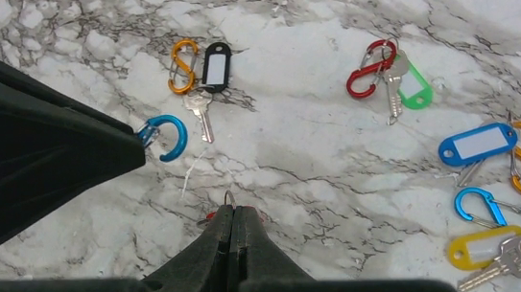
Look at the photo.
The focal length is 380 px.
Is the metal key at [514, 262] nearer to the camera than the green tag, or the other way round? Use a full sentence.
When the green tag and the metal key at [514, 262] are compared by distance to the camera, the closer is the metal key.
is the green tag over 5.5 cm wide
no
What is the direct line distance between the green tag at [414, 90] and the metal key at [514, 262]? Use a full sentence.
The straight-line distance between the green tag at [414, 90] and the metal key at [514, 262] is 13 cm.
